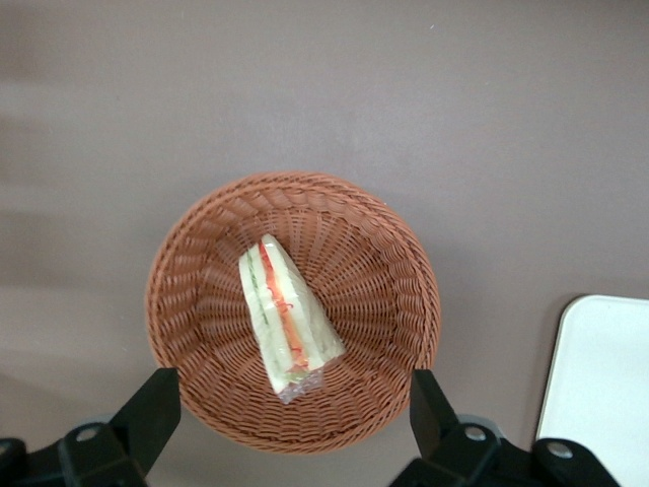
I want to know how far pixel (282, 416) is from the camera. (Unit: cm) Tell me briefly.
Answer:
About 43.4 cm.
quick q: pixel (447, 74) under 30 cm from the cam? Yes or no?
Answer:
no
distance from camera to pixel (75, 207)? (Unit: cm) Tell me briefly.
Answer:
Roughly 43.1 cm.
I'm wondering how far pixel (23, 110) is from pixel (243, 135). (Unit: cm) Tell me briefly.
Answer:
23.6 cm
